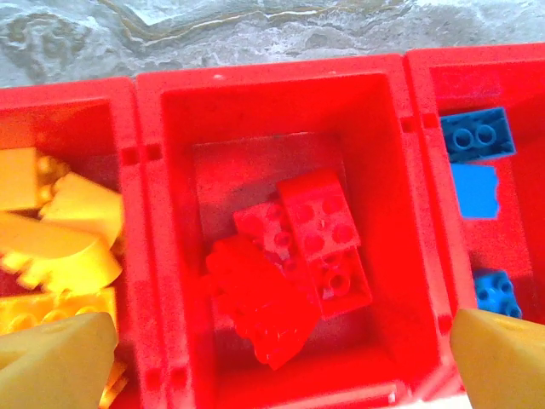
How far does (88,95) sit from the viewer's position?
0.14 metres

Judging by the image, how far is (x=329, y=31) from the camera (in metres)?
0.23

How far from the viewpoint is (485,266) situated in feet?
0.74

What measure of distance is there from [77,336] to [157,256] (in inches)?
2.18

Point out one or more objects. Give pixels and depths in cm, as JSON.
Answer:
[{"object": "shallow red plastic tray", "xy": [152, 256], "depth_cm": 13.2}]

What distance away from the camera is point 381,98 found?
0.520 feet

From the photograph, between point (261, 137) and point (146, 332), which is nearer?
point (146, 332)

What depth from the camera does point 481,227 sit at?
22.7cm

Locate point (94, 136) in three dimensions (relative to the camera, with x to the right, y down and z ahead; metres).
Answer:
(-0.095, -0.036, 0.173)

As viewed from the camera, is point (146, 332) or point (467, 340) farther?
point (146, 332)

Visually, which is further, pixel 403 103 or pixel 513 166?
pixel 513 166

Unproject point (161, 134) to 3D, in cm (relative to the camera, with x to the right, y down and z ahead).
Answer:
(-4.7, -2.9, 13.6)

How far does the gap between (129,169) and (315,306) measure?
0.12 meters

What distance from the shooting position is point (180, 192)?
15.8 centimetres

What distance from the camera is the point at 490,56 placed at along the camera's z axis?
156mm

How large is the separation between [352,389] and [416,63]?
0.16 meters

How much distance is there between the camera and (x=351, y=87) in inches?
6.23

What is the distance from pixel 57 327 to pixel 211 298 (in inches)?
5.09
